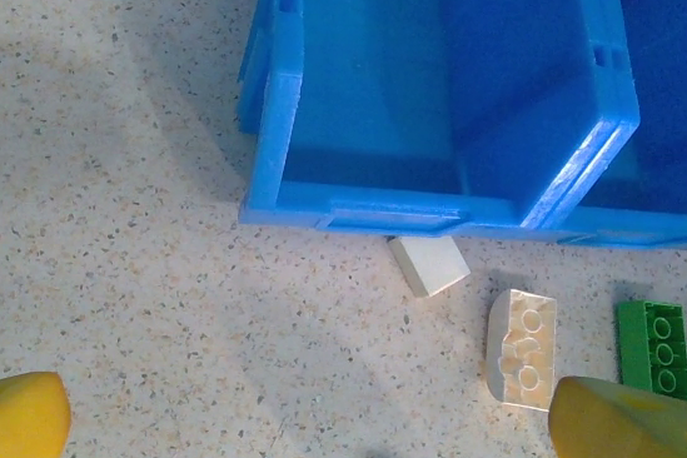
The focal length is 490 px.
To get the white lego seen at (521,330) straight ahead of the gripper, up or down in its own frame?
Down
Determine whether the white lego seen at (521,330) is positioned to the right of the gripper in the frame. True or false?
True
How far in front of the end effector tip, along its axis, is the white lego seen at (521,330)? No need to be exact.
15 centimeters
